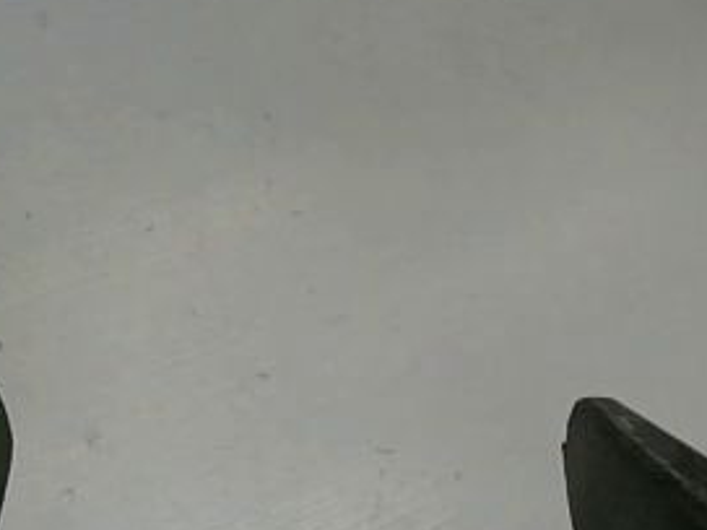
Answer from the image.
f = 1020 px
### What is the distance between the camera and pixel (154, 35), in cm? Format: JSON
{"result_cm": 38.7}

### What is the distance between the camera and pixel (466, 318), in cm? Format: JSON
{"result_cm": 42.2}

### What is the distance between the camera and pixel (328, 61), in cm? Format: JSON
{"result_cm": 41.6}

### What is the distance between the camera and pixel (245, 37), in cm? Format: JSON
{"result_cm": 40.2}

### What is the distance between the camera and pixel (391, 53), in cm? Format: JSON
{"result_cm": 42.9}

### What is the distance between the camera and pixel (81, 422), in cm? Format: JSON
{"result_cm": 35.1}

